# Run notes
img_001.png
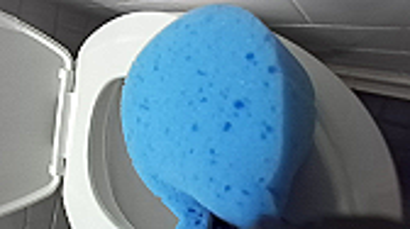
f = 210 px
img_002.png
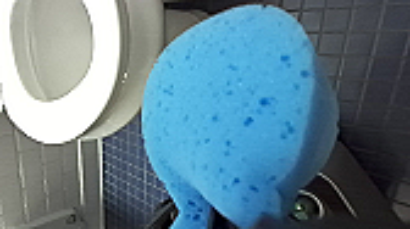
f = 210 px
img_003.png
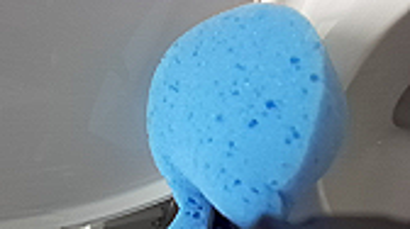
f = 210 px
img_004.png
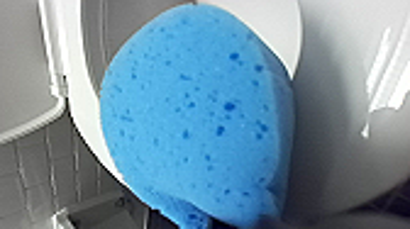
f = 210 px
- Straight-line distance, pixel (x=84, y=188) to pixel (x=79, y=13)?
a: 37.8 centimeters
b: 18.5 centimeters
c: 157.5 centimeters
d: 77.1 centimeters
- d
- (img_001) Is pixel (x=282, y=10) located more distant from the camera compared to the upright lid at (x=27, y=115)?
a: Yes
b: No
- b
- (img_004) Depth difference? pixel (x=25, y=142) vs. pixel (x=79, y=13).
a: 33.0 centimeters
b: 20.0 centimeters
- a
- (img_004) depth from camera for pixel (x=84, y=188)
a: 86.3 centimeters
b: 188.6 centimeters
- a
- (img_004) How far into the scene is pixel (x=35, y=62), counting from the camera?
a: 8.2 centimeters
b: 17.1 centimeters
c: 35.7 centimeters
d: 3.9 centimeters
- c
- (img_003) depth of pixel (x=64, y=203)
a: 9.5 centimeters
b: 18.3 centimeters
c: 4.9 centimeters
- b
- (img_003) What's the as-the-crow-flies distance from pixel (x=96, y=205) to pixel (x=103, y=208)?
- 0.7 centimeters
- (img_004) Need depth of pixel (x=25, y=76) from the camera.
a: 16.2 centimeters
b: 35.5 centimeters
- b
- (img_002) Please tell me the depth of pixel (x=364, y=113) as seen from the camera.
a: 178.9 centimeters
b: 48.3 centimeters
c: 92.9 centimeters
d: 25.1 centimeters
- b
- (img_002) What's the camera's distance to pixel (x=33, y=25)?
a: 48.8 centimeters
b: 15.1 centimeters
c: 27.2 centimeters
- a
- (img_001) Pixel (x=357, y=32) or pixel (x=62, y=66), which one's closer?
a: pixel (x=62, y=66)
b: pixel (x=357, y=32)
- b
